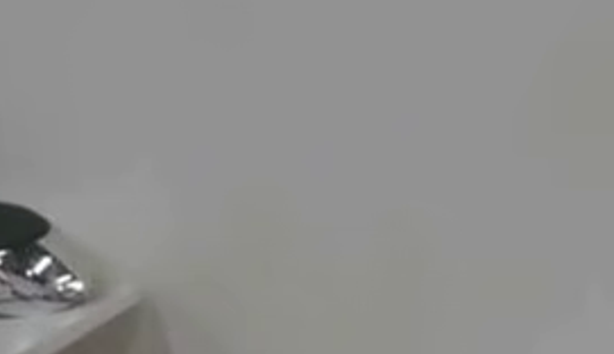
Q1. How far off is the surface at <442, 312> from the surface at <80, 257>? Measure in centimetres.
A1. 37.1

Q2. What's the z-distance of the surface at <80, 257> from the camera? Measure in centimetres.
A2. 76.8

Q3. Estimate the distance from the camera to the surface at <442, 312>. Measure in centimetres.
A3. 70.8

Q4. what depth is the surface at <343, 48> at
Measure in centimetres.
A4. 71.5

Q5. what is distance of the surface at <155, 341> to the camera
Measure in centimetres.
A5. 77.9

Q6. What's the depth of the surface at <390, 228> in this frame? Measure in centimetres.
A6. 71.5

